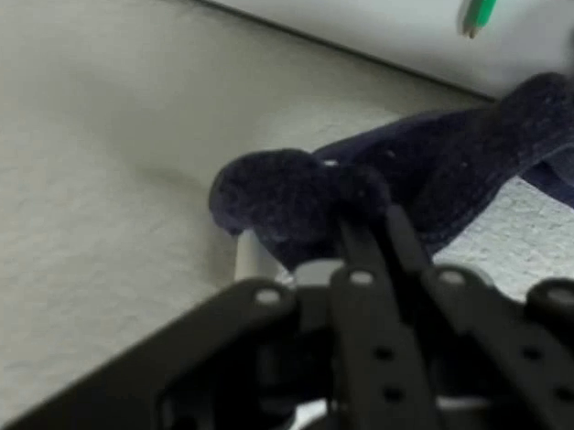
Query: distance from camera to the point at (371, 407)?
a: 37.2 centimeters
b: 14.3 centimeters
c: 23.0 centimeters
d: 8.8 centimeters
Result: d: 8.8 centimeters
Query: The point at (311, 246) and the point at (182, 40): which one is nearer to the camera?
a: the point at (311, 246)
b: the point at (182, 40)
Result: a: the point at (311, 246)
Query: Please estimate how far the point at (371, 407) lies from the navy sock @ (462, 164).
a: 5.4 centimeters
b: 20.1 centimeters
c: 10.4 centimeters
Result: c: 10.4 centimeters
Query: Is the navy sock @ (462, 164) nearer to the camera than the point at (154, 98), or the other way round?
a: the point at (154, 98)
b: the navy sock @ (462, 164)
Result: b: the navy sock @ (462, 164)
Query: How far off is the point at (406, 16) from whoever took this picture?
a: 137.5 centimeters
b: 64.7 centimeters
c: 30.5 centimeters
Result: c: 30.5 centimeters
